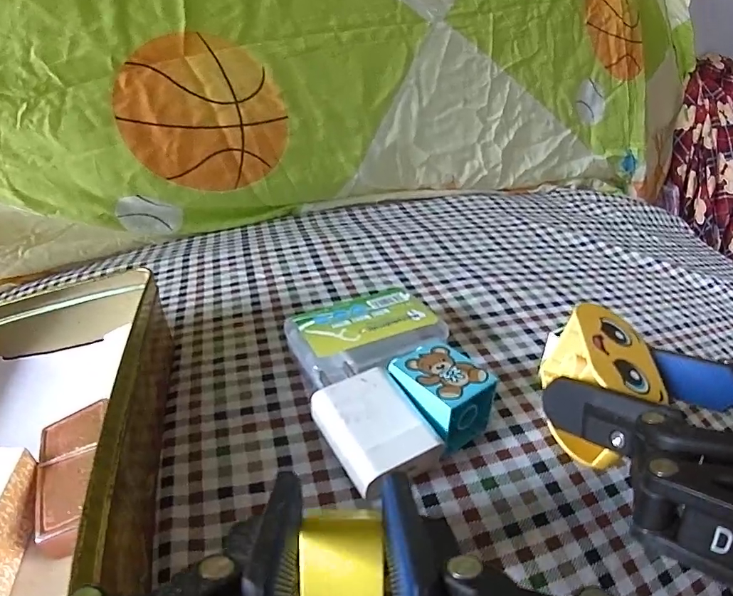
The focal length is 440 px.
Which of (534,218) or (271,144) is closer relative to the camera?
(271,144)

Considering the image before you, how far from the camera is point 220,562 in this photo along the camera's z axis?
7.0 centimetres

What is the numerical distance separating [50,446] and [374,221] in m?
0.354

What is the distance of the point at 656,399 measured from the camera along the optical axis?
124 mm

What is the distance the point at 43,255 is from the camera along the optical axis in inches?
13.79

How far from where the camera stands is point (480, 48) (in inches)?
16.20

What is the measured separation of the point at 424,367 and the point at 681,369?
0.112m

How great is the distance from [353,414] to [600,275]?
0.281 metres

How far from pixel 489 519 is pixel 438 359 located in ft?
0.240

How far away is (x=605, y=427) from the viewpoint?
4.41 inches

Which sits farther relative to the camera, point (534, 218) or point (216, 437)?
point (534, 218)

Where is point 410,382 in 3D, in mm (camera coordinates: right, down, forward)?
(19, 35, 180)

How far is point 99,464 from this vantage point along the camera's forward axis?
0.113 m

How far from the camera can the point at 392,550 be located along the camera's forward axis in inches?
3.35

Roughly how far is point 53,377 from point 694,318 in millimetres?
478

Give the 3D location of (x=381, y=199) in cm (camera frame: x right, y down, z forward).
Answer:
(1.6, -10.8, 46.6)

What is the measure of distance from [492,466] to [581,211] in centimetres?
40.5

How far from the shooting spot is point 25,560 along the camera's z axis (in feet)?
0.371

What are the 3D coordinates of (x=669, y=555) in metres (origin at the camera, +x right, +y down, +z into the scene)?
(0.067, 0.051, 0.064)

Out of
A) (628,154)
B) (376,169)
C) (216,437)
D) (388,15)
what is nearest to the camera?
(216,437)

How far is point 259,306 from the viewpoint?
0.966 ft

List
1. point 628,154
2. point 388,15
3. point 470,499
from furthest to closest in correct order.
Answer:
1. point 628,154
2. point 388,15
3. point 470,499

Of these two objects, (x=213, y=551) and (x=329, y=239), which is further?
(x=329, y=239)
